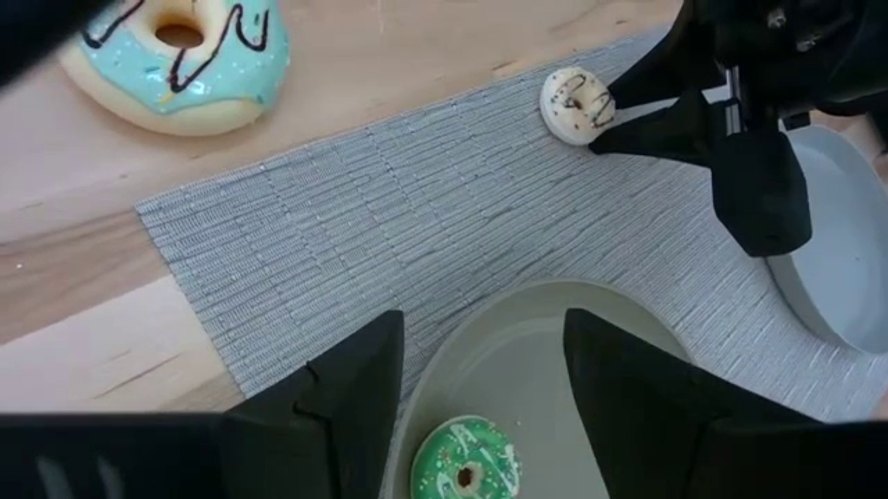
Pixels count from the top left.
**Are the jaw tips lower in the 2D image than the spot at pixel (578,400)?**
No.

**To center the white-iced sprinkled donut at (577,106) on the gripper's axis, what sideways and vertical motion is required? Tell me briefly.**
Shift it 6.8cm to the right and 4.7cm up.

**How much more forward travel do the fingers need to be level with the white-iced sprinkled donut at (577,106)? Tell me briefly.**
I'd say 19.0cm.

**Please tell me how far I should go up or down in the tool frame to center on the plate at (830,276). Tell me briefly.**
The gripper should go 9.3cm down.

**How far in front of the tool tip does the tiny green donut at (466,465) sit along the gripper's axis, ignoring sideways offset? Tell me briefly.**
Roughly 4.9cm.

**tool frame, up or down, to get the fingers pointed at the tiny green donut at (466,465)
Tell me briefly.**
Shift down.

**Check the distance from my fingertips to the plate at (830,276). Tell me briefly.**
41.9cm in a straight line.

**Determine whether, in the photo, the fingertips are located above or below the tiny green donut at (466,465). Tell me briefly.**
The fingertips appear above the tiny green donut at (466,465) in the photo.

